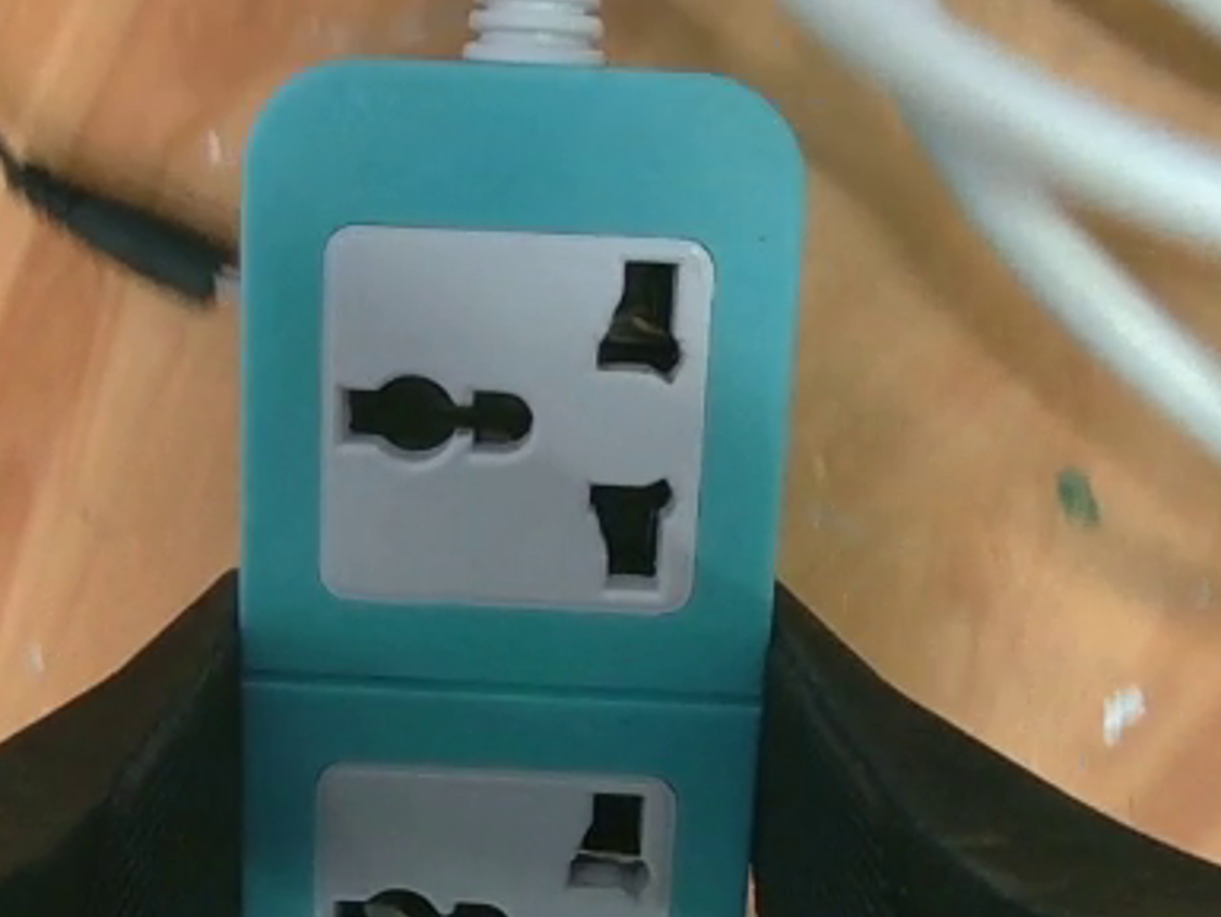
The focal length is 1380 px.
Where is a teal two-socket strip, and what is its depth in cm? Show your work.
Position in the image: (521, 182)
Endpoints: (239, 612), (772, 612)
Size in the image = 772 - 239 = 533 px
Physical size: about 4.5 cm
Distance = focal length * physical size / size in the image = 1380 * 4.5 / 533 = 11.7 cm
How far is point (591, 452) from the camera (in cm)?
11.3
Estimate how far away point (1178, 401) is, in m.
0.133
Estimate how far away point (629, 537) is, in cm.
11.4
